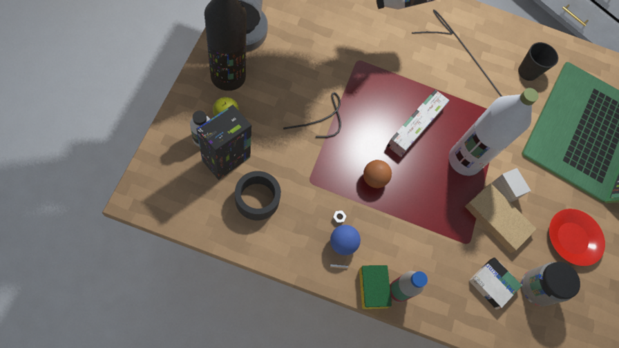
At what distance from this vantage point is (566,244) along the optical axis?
3.942ft

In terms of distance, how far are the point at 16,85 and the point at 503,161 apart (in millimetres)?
1712

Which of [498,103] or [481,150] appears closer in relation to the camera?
[498,103]

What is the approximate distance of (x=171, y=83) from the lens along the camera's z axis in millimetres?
1949

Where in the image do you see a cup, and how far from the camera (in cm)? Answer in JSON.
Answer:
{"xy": [539, 56], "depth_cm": 136.2}

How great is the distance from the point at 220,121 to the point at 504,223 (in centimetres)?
69.1

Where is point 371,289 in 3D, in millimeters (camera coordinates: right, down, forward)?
(132, 247, 1073)

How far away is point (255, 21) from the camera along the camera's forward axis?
1.20 metres

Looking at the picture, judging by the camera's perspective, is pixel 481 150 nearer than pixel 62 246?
Yes

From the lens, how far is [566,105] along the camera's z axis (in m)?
1.35

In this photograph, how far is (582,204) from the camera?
1.25 m

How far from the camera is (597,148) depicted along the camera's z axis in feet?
4.28

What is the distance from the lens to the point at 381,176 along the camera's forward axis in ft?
3.75

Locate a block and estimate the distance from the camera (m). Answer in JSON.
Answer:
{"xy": [511, 185], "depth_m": 1.181}

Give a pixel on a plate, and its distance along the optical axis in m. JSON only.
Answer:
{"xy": [577, 237], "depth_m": 1.212}

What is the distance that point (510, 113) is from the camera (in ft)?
3.31

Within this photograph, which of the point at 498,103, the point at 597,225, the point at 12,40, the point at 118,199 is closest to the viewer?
the point at 498,103

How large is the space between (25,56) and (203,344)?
127.5 cm

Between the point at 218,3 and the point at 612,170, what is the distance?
1.05m

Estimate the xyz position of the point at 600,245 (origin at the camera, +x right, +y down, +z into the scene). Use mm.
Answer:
(694, 170, 1198)

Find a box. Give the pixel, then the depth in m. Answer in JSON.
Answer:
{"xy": [225, 141], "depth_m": 1.016}
